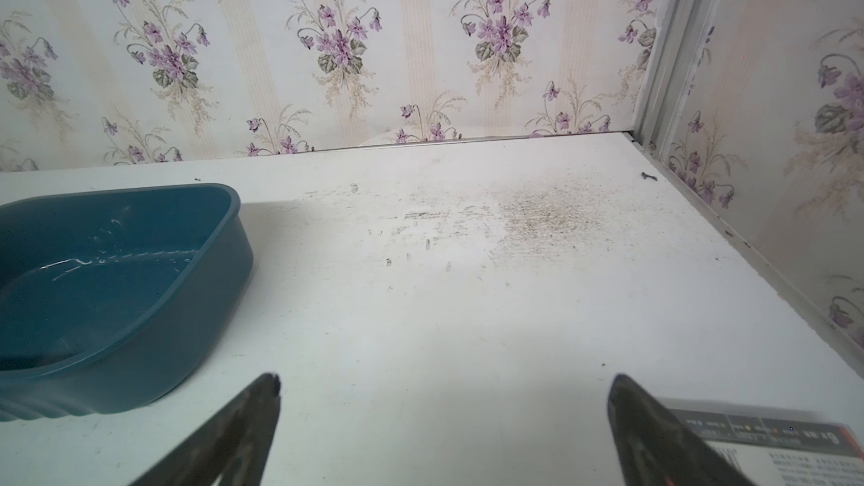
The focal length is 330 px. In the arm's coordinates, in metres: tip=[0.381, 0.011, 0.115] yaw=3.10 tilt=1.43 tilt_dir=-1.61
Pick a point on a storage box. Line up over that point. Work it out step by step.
Storage box: at (192, 321)
Where the gripper would land: below the image
Offset right in the image ~ -0.164 m
Offset up in the image ~ 0.084 m
Image right, in the arm's axes = (cos(yaw), sin(yaw)) = (cos(3.10), sin(3.10)) = (-0.999, 0.042)
Image up, in the arm's axes = (-sin(yaw), cos(yaw)) = (-0.042, -0.999)
Move = offset right * image right + offset up * image up = -0.164 * (-0.999, 0.042) + 0.084 * (-0.042, -0.999) = (0.160, -0.091) m
Goal = tip + move = (0.381, 0.011) + (0.160, -0.091) = (0.541, -0.080) m
Distance to move = sqrt(0.160**2 + (-0.091)**2) = 0.184 m
Lined up before the move (within 0.02 m)? 0.184 >= 0.02, so no
